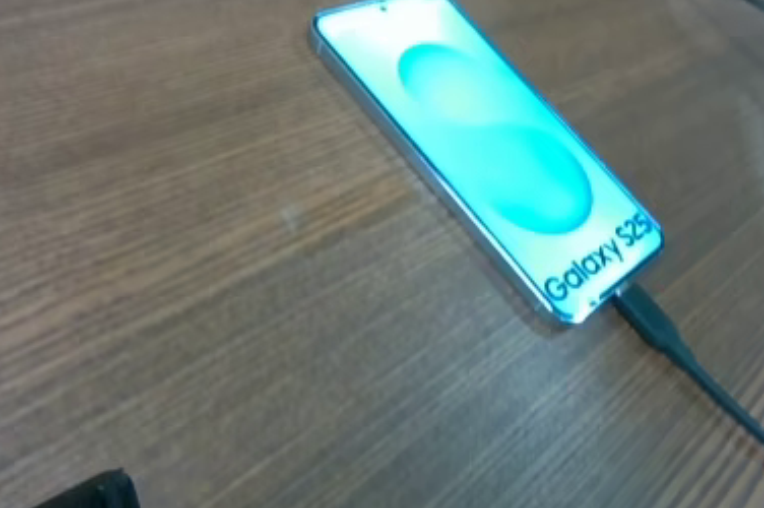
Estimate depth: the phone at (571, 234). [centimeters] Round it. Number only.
24
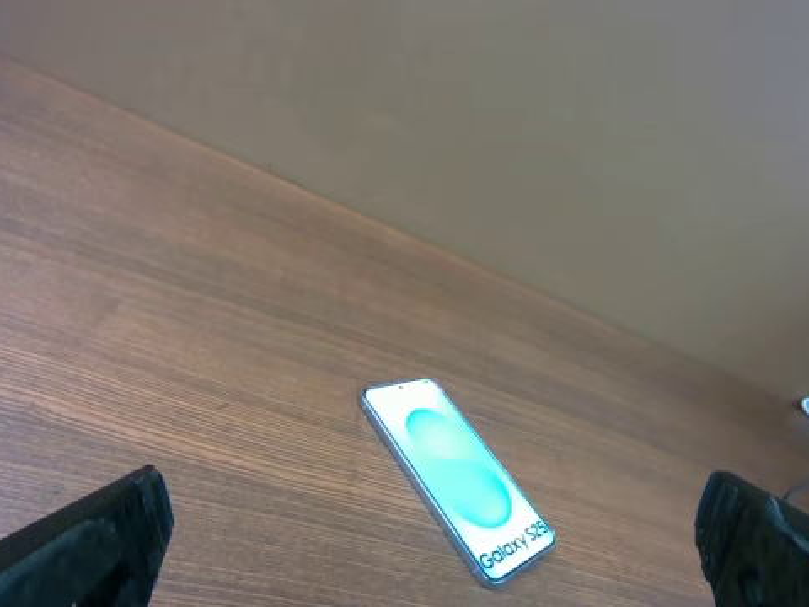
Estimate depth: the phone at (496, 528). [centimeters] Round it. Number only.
33
